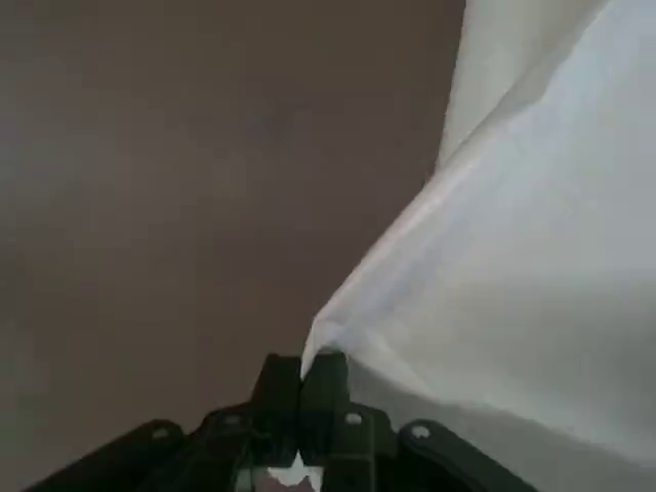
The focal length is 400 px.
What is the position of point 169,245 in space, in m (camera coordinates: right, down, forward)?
(-0.129, -0.004, 0.316)

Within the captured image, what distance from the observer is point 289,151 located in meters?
0.241

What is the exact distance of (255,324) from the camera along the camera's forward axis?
0.838 ft

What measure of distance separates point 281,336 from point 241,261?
59 millimetres

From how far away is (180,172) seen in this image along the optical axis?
310mm

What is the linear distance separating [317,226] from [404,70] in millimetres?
93

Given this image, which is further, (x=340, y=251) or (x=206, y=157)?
(x=206, y=157)

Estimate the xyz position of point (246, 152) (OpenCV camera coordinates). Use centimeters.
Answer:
(-5.7, -6.6, 26.6)

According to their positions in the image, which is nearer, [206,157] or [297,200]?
[297,200]

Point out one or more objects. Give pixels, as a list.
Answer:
- tablecloth (533, 235)

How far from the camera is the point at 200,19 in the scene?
29.7cm

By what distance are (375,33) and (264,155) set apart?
0.318 feet

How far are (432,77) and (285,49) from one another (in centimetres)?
10.6

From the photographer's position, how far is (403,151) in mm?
196

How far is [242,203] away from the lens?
26.6cm

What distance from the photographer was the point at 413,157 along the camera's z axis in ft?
0.632

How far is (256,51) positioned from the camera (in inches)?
10.33

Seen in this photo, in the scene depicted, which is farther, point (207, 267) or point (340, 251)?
point (207, 267)
